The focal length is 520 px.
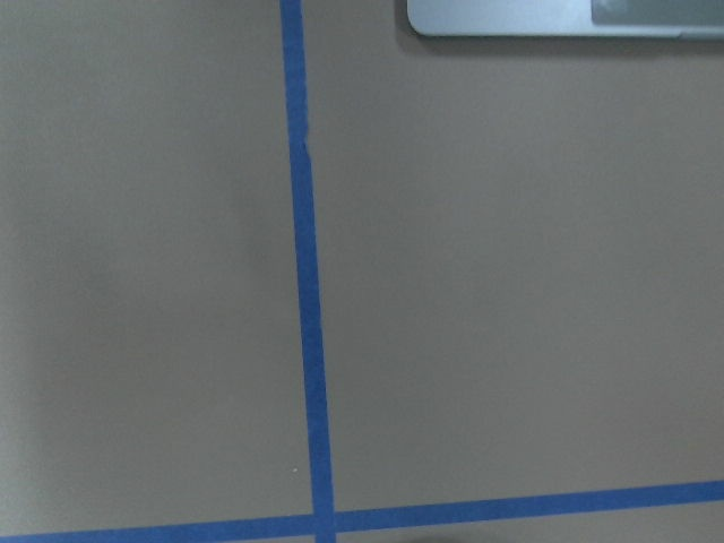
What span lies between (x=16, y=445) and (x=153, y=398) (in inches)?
2.60

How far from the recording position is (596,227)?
0.219 metres

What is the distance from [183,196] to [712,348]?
23.1cm

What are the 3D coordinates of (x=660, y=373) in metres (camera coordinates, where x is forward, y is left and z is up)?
(0.219, -0.125, -0.042)

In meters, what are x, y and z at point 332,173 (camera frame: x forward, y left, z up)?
(0.222, 0.013, 0.042)

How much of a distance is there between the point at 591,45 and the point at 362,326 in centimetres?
15.1

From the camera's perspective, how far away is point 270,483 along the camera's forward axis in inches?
8.79

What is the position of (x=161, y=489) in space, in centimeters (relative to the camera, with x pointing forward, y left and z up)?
(22.6, 8.6, -9.3)

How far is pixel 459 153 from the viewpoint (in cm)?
22.0

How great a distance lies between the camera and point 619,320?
0.719 ft

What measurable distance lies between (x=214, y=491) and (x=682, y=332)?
20.9 cm

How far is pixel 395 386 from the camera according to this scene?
22.2cm

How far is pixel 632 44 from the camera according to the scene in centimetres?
21.8

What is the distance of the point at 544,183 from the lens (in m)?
0.219

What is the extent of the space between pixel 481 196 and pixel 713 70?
11.0cm

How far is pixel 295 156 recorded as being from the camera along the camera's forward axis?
0.727 feet

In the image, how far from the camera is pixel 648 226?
219mm

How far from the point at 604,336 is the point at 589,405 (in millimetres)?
30
